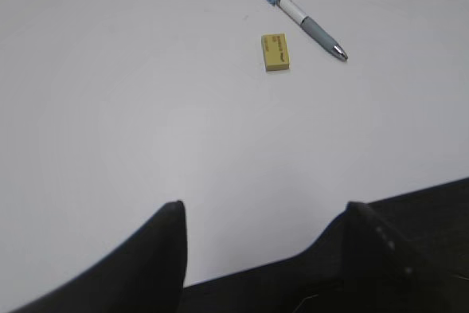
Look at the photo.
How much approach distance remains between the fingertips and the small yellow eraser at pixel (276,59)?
24.8 cm
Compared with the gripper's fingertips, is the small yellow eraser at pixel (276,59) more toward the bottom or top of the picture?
top
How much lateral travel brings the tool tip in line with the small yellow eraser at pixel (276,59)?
1.5 cm right
